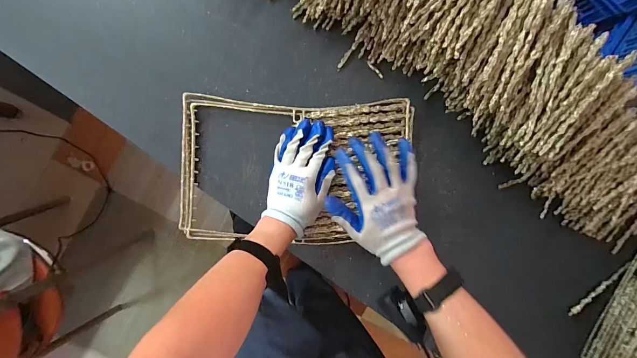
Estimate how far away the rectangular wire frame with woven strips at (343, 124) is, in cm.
50.5
